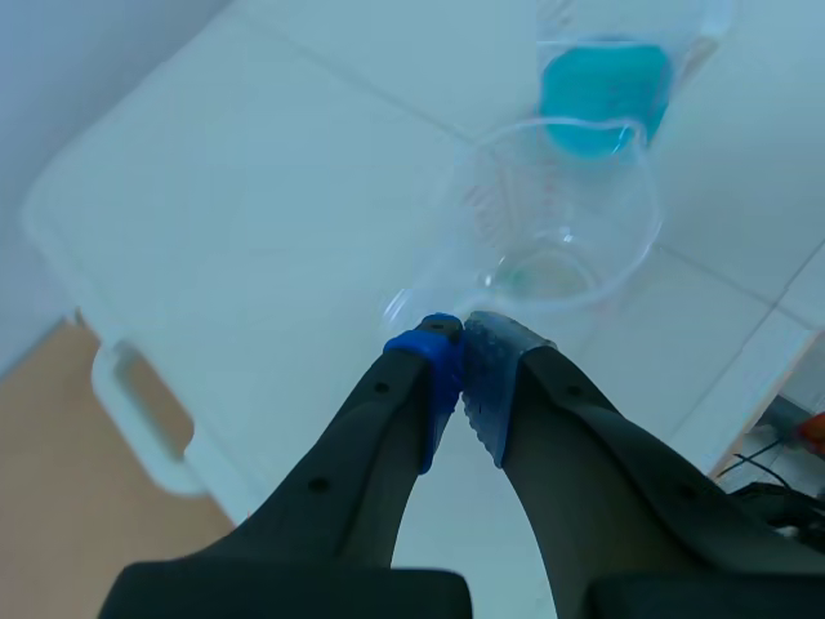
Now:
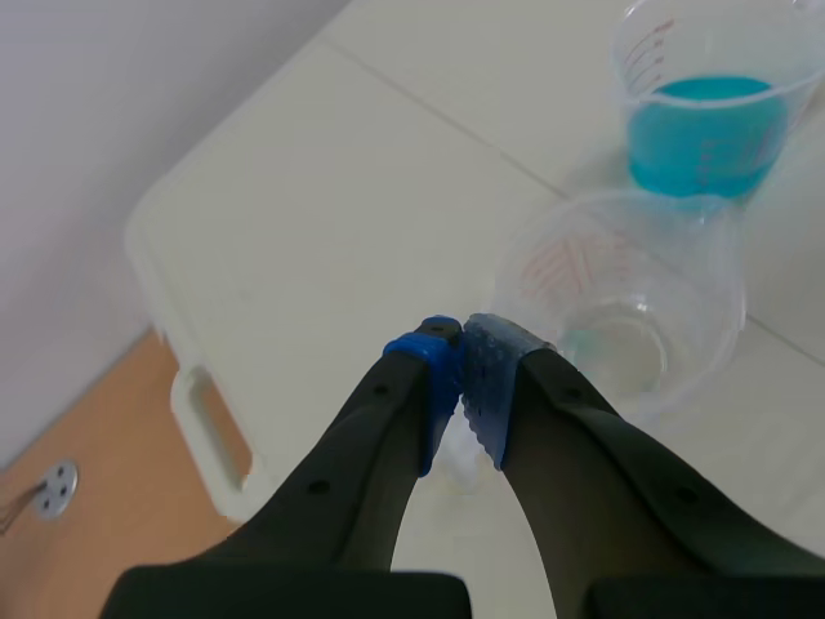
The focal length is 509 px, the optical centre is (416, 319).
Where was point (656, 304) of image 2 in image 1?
[580, 235]
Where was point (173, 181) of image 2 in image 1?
[73, 154]
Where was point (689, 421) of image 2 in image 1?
[616, 335]
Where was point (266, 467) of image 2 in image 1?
[210, 433]
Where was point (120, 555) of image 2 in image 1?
[32, 575]
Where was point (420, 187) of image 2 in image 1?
[348, 146]
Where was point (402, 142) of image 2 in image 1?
[325, 104]
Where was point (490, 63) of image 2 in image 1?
[407, 28]
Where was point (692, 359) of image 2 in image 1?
[615, 281]
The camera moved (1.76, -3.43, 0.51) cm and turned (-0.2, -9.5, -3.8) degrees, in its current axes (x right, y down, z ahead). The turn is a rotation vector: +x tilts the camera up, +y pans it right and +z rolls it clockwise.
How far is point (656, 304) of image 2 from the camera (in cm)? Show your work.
Match in image 1: (580, 235)
Lens distortion: small
With the camera's turn undone = (580, 235) rotated by (0.2, 9.5, 3.8) degrees = (685, 242)
Disparity in y = 242 - 304 = -62 px
Pixels from centre = 242 - 319 = -77 px
Depth = (focal length · move down - pixels from centre · move ahead) / disparity = (509 · (-3.43) - (-77) · 0.51) / (-62) = (-1745.87 - (-39.27)) / (-62) = -1706.6 / (-62) = 27.5 cm
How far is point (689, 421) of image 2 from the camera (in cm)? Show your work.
Match in image 1: (616, 335)
Lens distortion: small
With the camera's turn undone = (616, 335) rotated by (0.2, 9.5, 3.8) degrees = (720, 352)
Disparity in y = 352 - 421 = -69 px
Pixels from centre = 352 - 319 = 33 px
Depth = (focal length · move down - pixels from centre · move ahead) / disparity = (509 · (-3.43) - 33 · 0.51) / (-69) = (-1745.87 - 16.83) / (-69) = -1762.7 / (-69) = 25.5 cm
